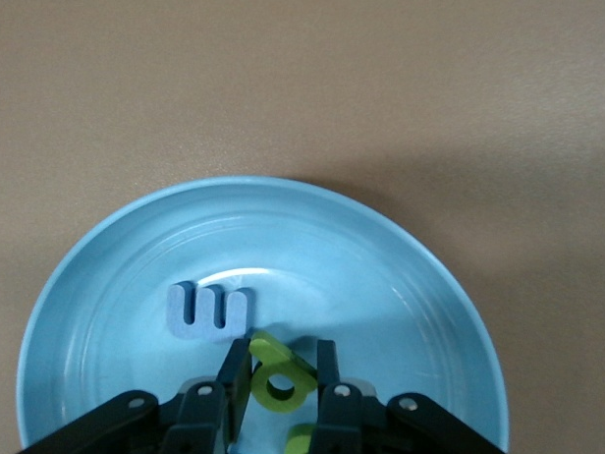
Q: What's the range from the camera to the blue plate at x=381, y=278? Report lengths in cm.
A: Approximately 15.7 cm.
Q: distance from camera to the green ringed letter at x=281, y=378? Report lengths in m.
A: Approximately 0.163 m.
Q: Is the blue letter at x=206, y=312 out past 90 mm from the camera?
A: Yep.
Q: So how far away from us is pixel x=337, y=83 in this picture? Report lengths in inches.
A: Approximately 6.4 in.
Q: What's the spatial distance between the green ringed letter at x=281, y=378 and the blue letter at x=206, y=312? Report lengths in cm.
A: Approximately 4.4 cm.
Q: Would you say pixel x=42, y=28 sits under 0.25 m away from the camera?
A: Yep.
